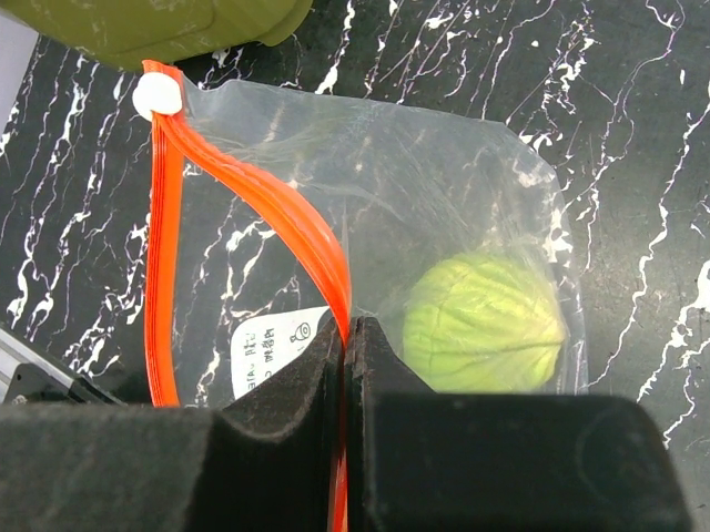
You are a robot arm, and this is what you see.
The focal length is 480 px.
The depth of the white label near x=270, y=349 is 0.409 metres.
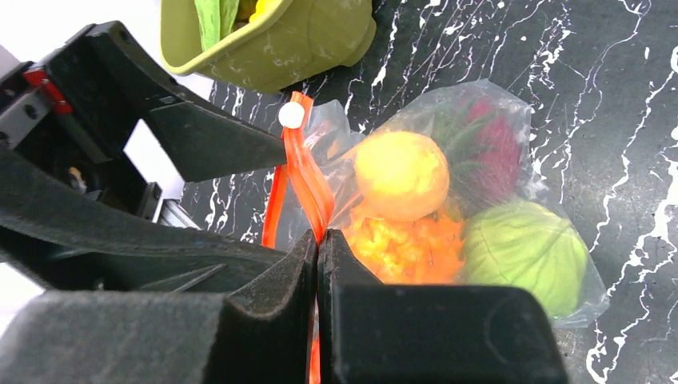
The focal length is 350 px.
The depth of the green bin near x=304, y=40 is 0.394 metres.
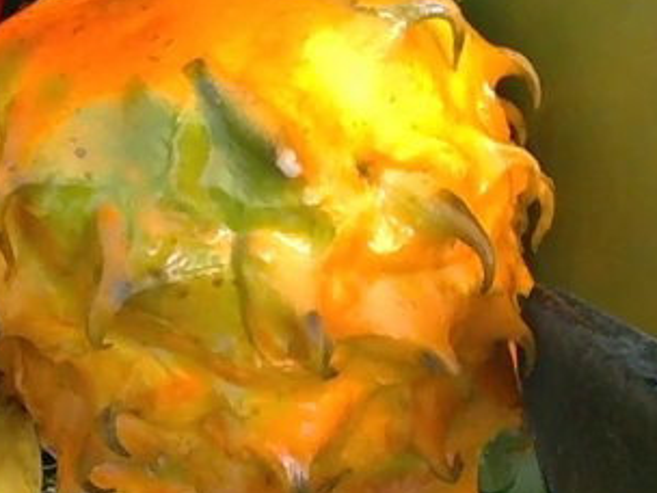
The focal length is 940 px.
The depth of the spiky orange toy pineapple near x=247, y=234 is 0.114 metres.
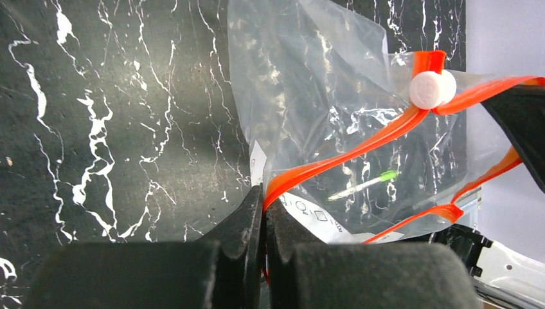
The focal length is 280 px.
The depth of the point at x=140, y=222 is 0.315 metres.
